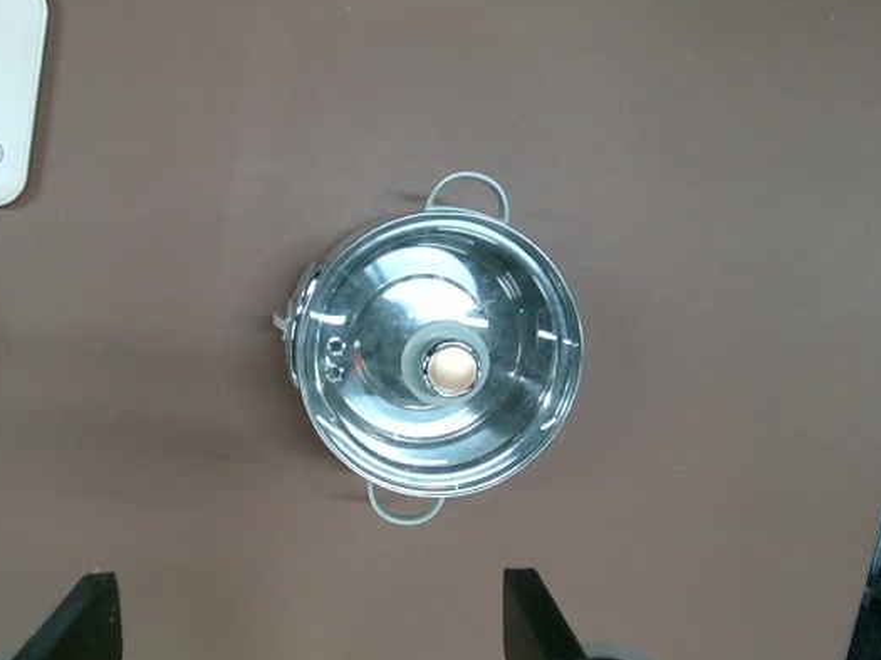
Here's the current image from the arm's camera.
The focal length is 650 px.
width of the pot in scene:
241 mm
the pot depth value:
510 mm
